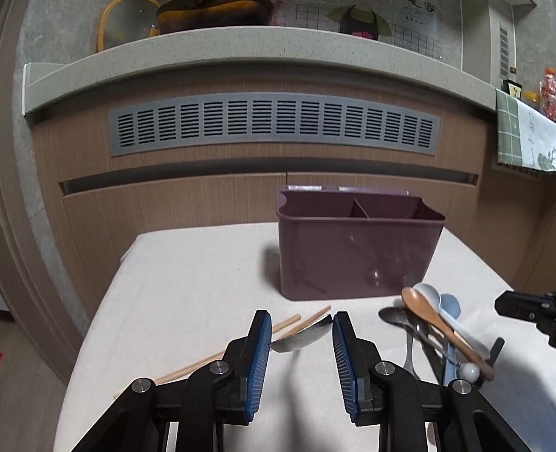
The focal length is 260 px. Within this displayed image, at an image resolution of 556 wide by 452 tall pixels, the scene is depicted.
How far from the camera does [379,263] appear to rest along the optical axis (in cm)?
26.8

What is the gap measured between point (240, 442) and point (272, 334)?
0.116m

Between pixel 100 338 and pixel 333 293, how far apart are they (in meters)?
0.272

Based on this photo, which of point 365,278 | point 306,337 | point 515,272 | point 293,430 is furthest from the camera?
point 515,272

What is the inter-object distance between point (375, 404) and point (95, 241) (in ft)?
1.779

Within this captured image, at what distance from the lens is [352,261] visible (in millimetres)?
263

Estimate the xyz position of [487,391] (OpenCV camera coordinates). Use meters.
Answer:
(0.198, 0.154, 0.150)

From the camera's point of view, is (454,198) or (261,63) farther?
(454,198)

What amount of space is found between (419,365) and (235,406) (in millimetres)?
215

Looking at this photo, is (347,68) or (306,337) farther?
(347,68)

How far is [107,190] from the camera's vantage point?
39.6cm

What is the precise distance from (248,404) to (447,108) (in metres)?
0.553

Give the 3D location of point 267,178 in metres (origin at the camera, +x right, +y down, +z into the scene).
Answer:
(-0.017, -0.080, 0.431)

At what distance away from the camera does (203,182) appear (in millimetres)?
419

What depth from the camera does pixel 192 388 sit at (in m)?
0.065

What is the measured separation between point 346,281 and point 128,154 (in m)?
0.390

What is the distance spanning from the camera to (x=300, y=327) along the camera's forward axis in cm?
25.2

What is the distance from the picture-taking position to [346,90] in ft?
1.233

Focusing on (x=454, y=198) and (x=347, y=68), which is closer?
(x=347, y=68)

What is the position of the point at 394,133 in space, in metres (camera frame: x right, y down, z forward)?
(0.203, -0.169, 0.413)

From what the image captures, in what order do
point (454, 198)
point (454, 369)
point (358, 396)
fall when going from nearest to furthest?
point (358, 396) → point (454, 369) → point (454, 198)

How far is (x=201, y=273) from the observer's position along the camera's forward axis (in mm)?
333

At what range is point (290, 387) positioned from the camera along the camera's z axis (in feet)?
0.619
